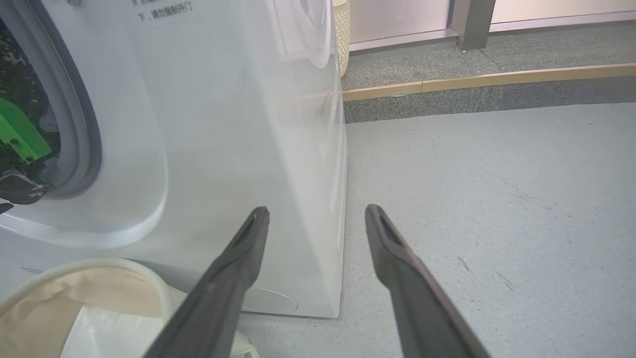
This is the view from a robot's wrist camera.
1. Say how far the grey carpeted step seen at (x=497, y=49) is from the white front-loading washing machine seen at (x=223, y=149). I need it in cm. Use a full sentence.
The segment joining the grey carpeted step seen at (x=497, y=49) and the white front-loading washing machine seen at (x=223, y=149) has a length of 102.2 centimeters.
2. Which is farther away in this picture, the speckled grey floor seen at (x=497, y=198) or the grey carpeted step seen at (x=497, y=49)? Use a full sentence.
Ranking the speckled grey floor seen at (x=497, y=198) and the grey carpeted step seen at (x=497, y=49) by depth, the farther comes out as the grey carpeted step.
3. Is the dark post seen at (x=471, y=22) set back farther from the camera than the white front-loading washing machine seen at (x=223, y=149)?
Yes
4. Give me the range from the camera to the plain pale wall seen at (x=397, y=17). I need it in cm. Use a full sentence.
From the lens, the plain pale wall seen at (x=397, y=17) is about 91.0 centimeters away.
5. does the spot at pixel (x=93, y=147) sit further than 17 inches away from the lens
No
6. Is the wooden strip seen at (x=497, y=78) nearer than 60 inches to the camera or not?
Yes
